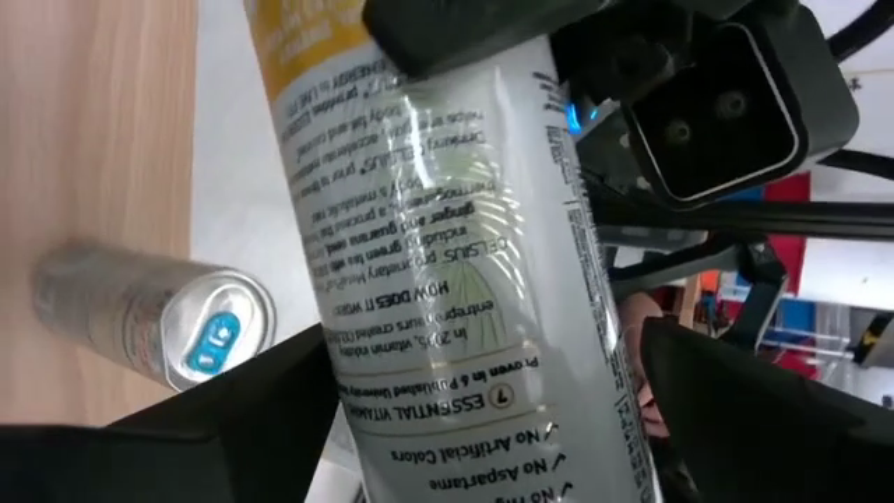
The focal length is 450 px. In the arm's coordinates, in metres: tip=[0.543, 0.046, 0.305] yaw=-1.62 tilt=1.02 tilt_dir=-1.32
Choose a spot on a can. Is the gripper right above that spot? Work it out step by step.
Can: pixel (175, 316)
Going straight down, the gripper lands at: (212, 289)
Offset right in the picture ≈ -0.014 m
Offset up in the picture ≈ -0.009 m
Picture right, in the arm's axes = (cos(yaw), sin(yaw)) = (cos(-1.62), sin(-1.62)) = (-0.049, -0.999)
Picture up, in the arm's axes = (-sin(yaw), cos(yaw)) = (0.999, -0.049)
Move = offset right · picture right + offset up · picture up = -0.014 · (-0.049, -0.999) + (-0.009) · (0.999, -0.049) = (-0.008, 0.014) m
Goal = tip + move = (0.543, 0.046) + (-0.008, 0.014) = (0.535, 0.060) m
Distance to move = √((-0.008)² + 0.014²) = 0.016 m
Lined up (within 0.02 m)? 0.016 < 0.02, so yes
